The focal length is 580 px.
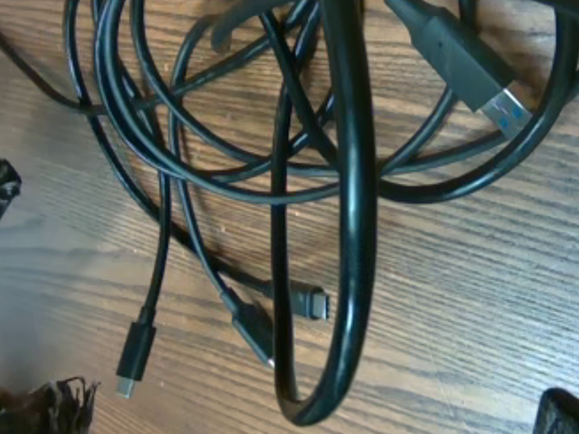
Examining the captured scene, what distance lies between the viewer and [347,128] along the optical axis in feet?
0.25

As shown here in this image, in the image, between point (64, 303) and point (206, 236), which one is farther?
point (64, 303)

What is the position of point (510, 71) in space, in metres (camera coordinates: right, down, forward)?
(0.057, -0.037, 0.144)

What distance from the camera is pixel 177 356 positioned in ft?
1.01

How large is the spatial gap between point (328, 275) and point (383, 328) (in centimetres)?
2.9

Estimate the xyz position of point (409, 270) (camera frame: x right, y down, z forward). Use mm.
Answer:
(42, 18, 197)

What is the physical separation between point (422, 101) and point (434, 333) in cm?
8.2

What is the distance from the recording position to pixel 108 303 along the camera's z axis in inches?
13.01

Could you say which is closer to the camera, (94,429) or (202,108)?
(202,108)

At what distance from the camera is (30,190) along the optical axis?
13.29 inches

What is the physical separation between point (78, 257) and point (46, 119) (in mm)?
80

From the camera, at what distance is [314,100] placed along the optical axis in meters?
0.19

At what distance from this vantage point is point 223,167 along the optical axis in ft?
0.77

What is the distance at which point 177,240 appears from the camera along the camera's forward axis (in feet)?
0.88

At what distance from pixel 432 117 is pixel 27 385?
0.41m

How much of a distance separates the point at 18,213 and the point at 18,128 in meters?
0.06

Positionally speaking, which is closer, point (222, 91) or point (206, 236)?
point (222, 91)

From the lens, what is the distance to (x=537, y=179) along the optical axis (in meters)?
0.16

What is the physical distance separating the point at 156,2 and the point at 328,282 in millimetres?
127

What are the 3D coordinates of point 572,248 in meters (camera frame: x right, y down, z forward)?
(0.081, 0.009, 0.160)

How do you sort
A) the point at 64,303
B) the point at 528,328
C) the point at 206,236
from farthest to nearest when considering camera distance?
the point at 64,303 → the point at 206,236 → the point at 528,328

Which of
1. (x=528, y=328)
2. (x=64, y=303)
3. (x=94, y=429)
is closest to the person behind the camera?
(x=528, y=328)

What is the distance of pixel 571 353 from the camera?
0.563 ft
